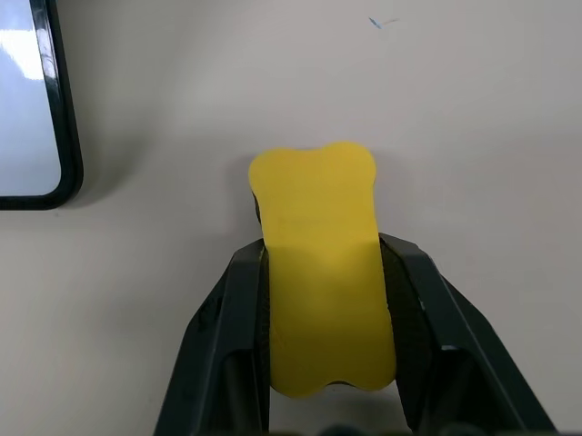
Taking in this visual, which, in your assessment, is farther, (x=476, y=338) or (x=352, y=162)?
(x=352, y=162)

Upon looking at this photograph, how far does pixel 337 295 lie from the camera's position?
0.272 feet

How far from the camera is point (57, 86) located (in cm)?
8.4

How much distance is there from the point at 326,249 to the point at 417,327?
0.088 feet

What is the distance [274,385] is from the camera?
78 mm

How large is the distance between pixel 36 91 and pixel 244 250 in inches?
2.43

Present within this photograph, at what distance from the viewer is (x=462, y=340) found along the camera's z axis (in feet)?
0.202

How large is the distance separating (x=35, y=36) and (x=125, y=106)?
0.025m

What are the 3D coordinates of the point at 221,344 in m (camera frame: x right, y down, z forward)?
(-0.011, 0.022, 0.061)

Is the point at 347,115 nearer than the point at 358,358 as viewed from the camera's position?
No

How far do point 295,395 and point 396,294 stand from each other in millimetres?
31

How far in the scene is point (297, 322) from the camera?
81mm

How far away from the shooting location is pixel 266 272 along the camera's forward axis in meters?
0.081

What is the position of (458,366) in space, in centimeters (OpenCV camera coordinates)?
(3.0, 2.6, 6.2)

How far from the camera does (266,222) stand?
8.8 centimetres

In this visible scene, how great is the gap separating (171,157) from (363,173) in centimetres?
5.5

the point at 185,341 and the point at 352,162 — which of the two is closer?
the point at 185,341

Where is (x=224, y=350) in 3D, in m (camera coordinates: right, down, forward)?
(-0.011, 0.023, 0.061)

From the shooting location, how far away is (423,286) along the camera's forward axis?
0.069 m

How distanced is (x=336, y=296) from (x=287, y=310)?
1.2 cm

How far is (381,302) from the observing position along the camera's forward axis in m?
0.082
